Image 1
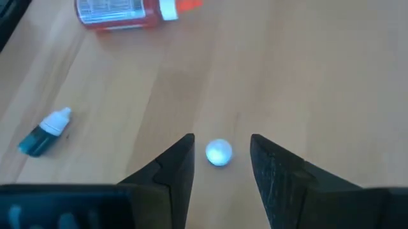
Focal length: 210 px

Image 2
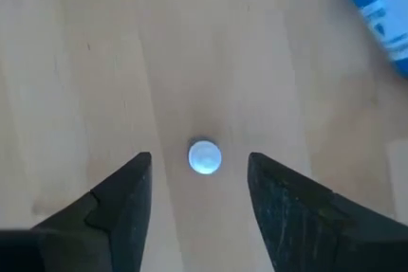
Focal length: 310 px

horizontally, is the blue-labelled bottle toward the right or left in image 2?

right

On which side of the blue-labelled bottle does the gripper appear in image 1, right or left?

right

